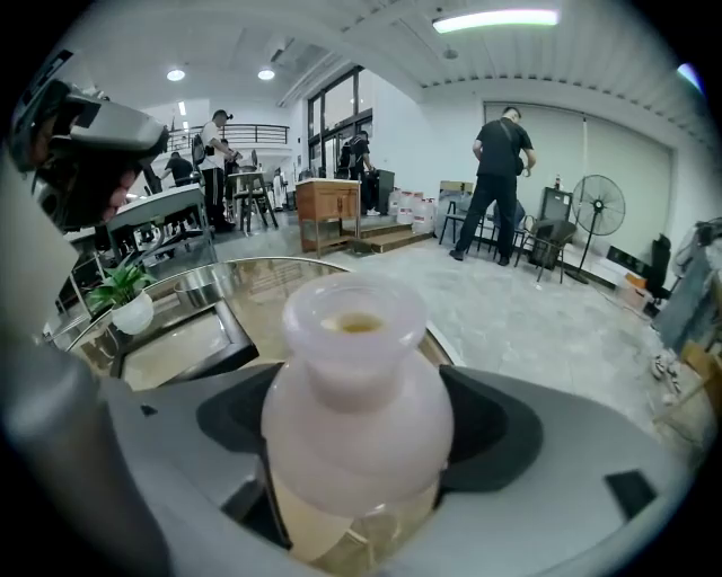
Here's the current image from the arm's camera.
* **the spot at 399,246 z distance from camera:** 204 cm
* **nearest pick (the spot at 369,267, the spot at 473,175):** the spot at 369,267
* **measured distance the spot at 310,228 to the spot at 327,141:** 487 cm
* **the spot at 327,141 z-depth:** 442 cm
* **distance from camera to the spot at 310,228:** 172 cm
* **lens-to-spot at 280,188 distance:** 555 cm
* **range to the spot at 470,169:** 227 cm
